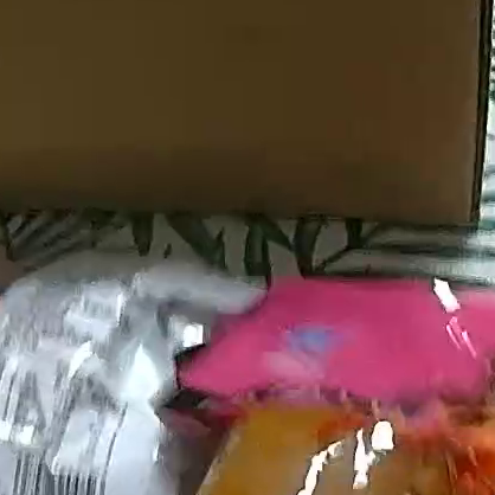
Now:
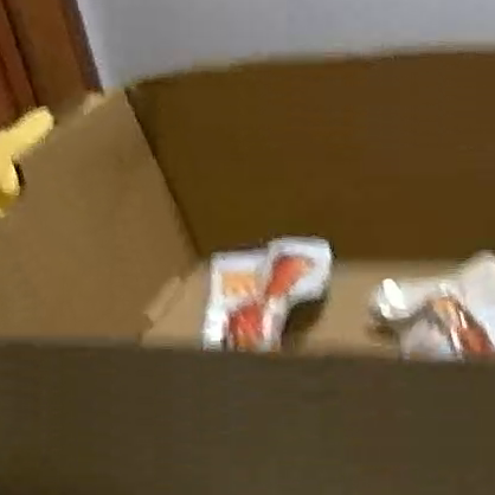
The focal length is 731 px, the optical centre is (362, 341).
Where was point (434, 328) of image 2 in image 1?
out of view
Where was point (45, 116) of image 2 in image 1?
out of view
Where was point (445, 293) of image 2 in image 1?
out of view
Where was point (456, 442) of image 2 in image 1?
out of view
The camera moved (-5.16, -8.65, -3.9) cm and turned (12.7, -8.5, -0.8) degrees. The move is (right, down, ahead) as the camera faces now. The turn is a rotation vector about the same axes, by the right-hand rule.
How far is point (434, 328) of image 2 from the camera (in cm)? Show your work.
Same point in image 1: out of view, so can't triangulate
Depth by eye ≈ 34.1 cm
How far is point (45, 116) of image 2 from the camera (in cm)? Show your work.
Same point in image 1: out of view, so can't triangulate
Depth by eye ≈ 105.1 cm
